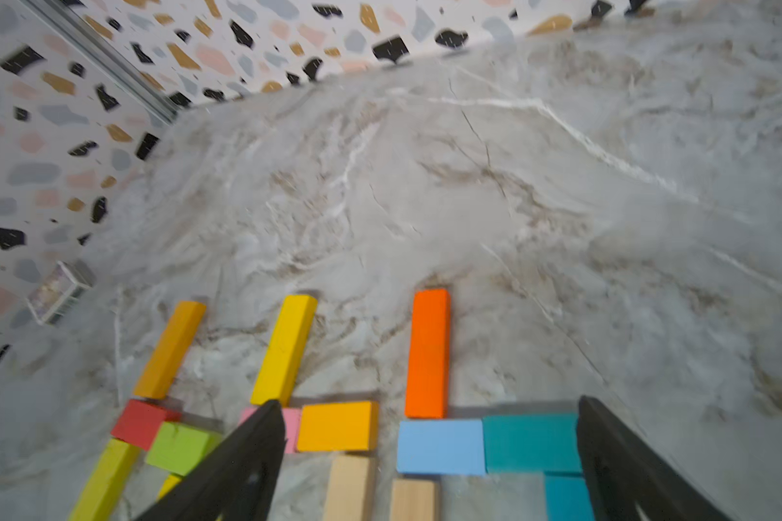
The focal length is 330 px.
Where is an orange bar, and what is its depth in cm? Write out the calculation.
Location: (427, 372)
Endpoints: (410, 352), (449, 354)
Span in pixels = sqrt((449 - 410)^2 + (354 - 352)^2) = 39 px
Physical span: about 3.1 cm
Distance = focal length * physical span / span in pixels = 330 * 3.1 / 39 = 26.2 cm
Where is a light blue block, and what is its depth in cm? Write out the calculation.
Location: (440, 447)
Endpoints: (398, 447), (483, 447)
Span in pixels = 483 - 398 = 85 px
Physical span: about 5.9 cm
Distance = focal length * physical span / span in pixels = 330 * 5.9 / 85 = 22.9 cm
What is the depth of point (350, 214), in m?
0.37
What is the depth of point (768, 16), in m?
0.32
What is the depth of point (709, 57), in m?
0.32
